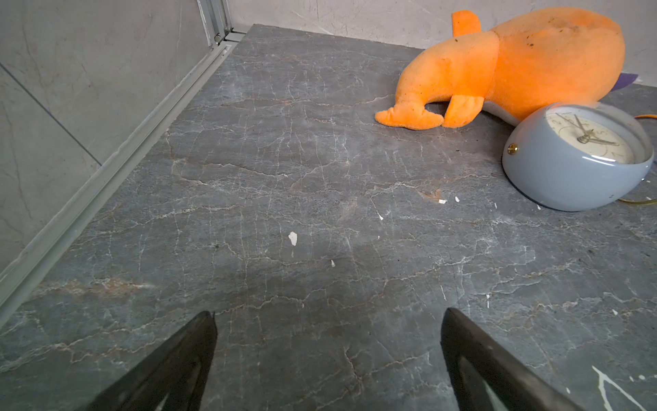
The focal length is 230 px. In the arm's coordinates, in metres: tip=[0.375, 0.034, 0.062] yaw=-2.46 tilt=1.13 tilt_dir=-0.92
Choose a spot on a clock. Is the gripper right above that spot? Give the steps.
Clock: pixel (578, 154)
Going straight down, the gripper lands at: (323, 344)
Offset right in the picture: about 0.186 m
Offset up in the picture: about 0.107 m
Picture right, in the arm's axes = (cos(yaw), sin(yaw)) = (cos(-2.46), sin(-2.46)) = (-0.777, -0.630)
Picture up, in the arm's axes = (-sin(yaw), cos(yaw)) = (0.630, -0.777)
Move = offset right * picture right + offset up * picture up = 0.186 * (-0.777, -0.630) + 0.107 * (0.630, -0.777) = (-0.077, -0.200) m
Target = tip + move = (0.375, 0.034) + (-0.077, -0.200) = (0.298, -0.166) m
Distance to move = sqrt((-0.077)^2 + (-0.200)^2) = 0.214 m
Lined up (within 0.02 m)? 0.214 >= 0.02, so no
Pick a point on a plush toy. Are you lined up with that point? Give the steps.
Plush toy: pixel (551, 56)
Going straight down, the gripper lands at: (323, 344)
Offset right in the picture: about 0.197 m
Offset up in the picture: about 0.197 m
Picture right, in the arm's axes = (cos(yaw), sin(yaw)) = (cos(-2.46), sin(-2.46)) = (-0.777, -0.630)
Picture up, in the arm's axes = (-sin(yaw), cos(yaw)) = (0.630, -0.777)
Move = offset right * picture right + offset up * picture up = 0.197 * (-0.777, -0.630) + 0.197 * (0.630, -0.777) = (-0.029, -0.277) m
Target = tip + move = (0.375, 0.034) + (-0.029, -0.277) = (0.346, -0.243) m
Distance to move = sqrt((-0.029)^2 + (-0.277)^2) = 0.279 m
Lined up (within 0.02 m)? 0.279 >= 0.02, so no
